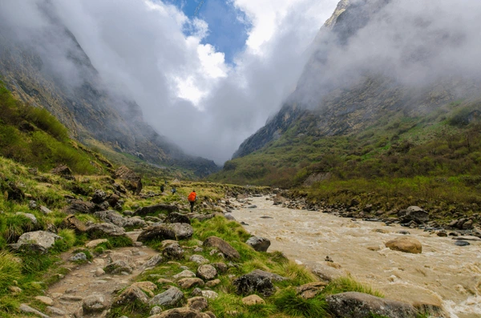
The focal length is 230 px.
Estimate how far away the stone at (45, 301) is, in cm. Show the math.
Endpoints: (35, 296), (52, 304)
True size ≈ 39.2 cm
Apparent size = √((52 - 35)² + (304 - 296)²) = 19 px
Depth = focal length · true size / apparent size = 230 · 39.2 / 19 = 474.5 cm
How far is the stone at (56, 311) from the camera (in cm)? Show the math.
Endpoints: (47, 309), (66, 313)
True size ≈ 38.2 cm
Apparent size = √((66 - 47)² + (313 - 309)²) = 19 px
Depth = focal length · true size / apparent size = 230 · 38.2 / 19 = 462.4 cm
